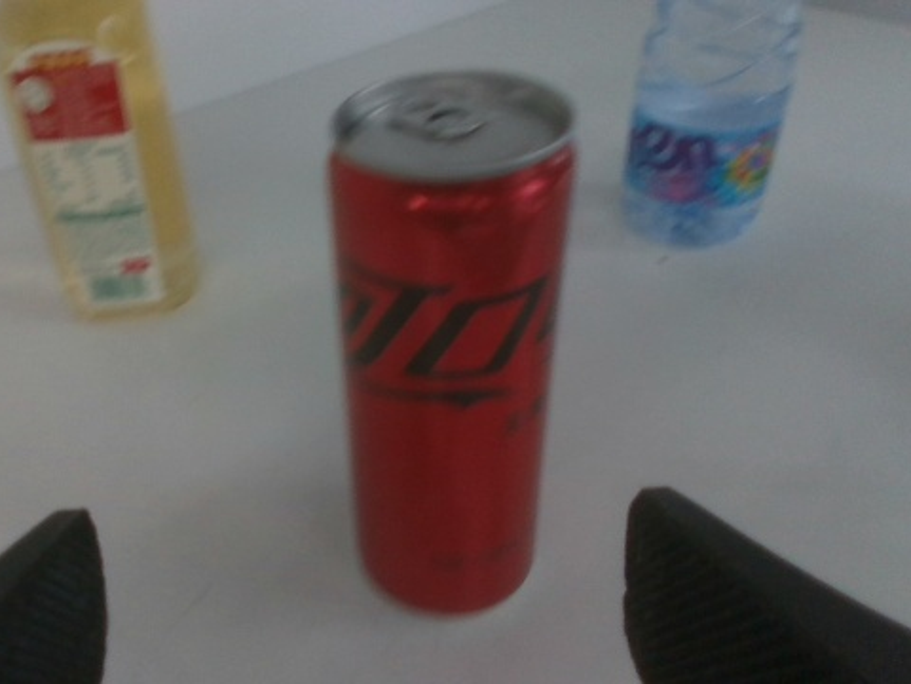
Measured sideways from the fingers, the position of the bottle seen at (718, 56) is 15.3 cm to the right.
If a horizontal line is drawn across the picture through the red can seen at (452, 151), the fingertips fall below it.
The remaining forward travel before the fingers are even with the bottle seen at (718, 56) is 27.6 cm.
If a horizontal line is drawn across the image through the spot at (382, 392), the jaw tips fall below it.
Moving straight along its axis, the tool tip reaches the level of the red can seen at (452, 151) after 7.9 cm.
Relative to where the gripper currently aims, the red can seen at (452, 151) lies 1.9 cm to the right and 4.5 cm up.
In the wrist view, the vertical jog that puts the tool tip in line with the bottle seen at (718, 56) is 5.5 cm up.
